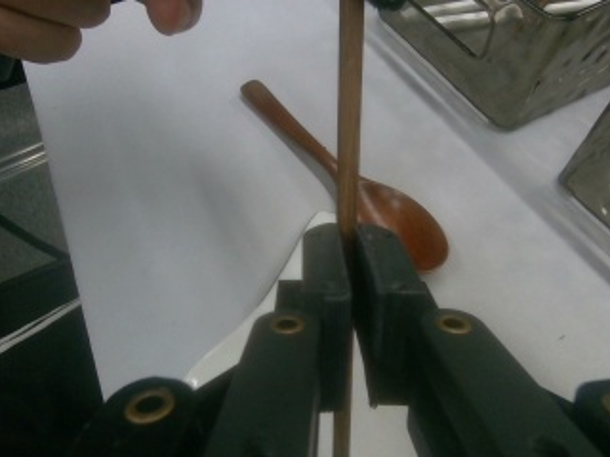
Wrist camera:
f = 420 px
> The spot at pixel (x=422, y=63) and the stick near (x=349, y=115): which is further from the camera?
The spot at pixel (x=422, y=63).
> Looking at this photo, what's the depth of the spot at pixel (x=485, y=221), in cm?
22.4 centimetres.
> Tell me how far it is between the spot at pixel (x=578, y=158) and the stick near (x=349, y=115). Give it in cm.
I get 17.7 centimetres.
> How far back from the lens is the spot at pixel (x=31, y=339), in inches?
Looks like 11.1 inches.
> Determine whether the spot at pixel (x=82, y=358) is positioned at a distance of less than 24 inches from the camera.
yes
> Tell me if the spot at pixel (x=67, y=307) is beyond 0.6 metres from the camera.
no
